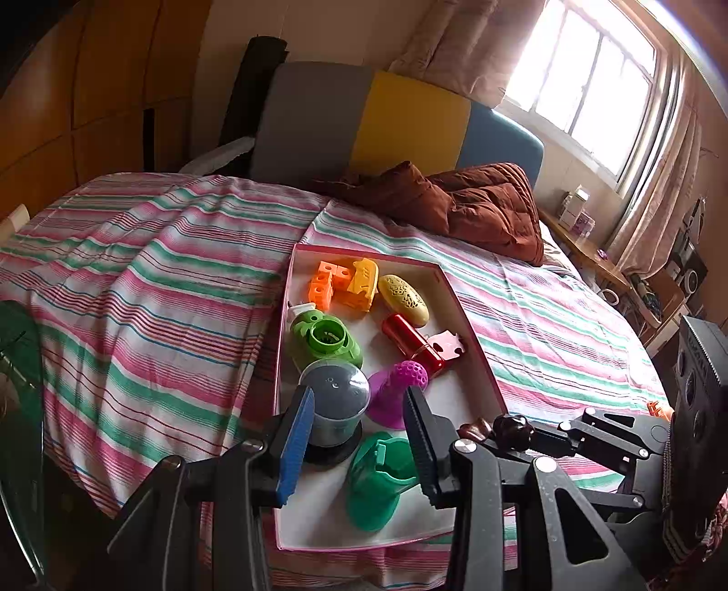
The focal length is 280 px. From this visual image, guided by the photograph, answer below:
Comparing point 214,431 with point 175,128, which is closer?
point 214,431

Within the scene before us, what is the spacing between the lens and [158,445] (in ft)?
0.493

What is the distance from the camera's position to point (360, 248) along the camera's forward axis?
15.42 inches

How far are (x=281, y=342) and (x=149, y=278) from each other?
20.1 cm

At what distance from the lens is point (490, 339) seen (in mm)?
328

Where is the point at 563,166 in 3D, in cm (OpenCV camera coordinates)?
(112.3, -82.6, 105.1)

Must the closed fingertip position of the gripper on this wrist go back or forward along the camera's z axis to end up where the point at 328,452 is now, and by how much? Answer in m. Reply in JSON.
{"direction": "forward", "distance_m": 0.044}

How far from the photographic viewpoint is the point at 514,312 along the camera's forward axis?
1.295 feet

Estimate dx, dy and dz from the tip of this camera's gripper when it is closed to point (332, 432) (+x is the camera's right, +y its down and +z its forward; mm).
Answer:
(-15, 33, 23)

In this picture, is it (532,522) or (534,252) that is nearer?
(532,522)

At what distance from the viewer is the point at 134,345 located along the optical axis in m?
0.198

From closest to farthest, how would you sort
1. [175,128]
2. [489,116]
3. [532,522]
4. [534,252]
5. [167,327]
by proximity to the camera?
[532,522] < [167,327] < [534,252] < [489,116] < [175,128]

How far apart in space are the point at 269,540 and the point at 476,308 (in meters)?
0.360

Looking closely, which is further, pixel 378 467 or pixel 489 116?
pixel 489 116

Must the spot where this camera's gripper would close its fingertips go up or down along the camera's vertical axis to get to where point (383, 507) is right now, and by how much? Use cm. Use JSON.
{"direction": "down", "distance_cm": 9.4}

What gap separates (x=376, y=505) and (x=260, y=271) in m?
0.270

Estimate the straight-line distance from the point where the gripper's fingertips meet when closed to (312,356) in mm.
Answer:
78

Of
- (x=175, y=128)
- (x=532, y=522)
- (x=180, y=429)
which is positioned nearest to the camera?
(x=532, y=522)

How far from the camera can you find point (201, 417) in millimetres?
179

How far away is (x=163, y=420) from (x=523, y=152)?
4.253 ft

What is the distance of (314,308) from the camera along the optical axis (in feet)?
0.832

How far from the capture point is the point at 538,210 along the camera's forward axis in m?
1.102

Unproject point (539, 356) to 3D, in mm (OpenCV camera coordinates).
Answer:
(261, 56, 337)

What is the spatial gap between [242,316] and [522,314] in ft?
1.343

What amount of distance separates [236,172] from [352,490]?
114.5cm

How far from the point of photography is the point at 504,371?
11.56 inches

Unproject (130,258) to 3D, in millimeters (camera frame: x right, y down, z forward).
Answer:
(-299, -78, 271)
